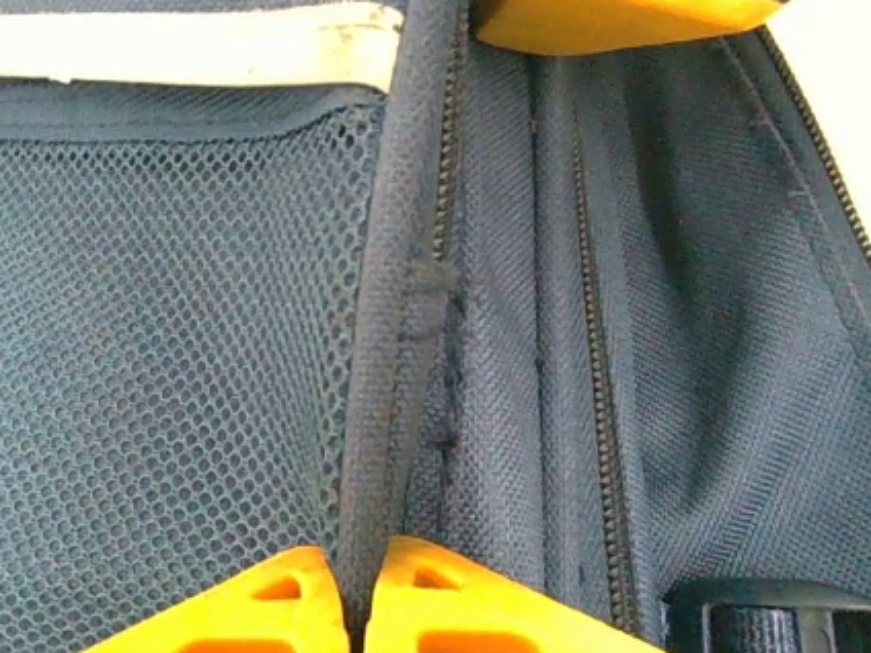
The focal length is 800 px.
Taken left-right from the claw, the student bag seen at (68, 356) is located 4 cm left.
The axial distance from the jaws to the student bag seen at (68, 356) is 3 cm.
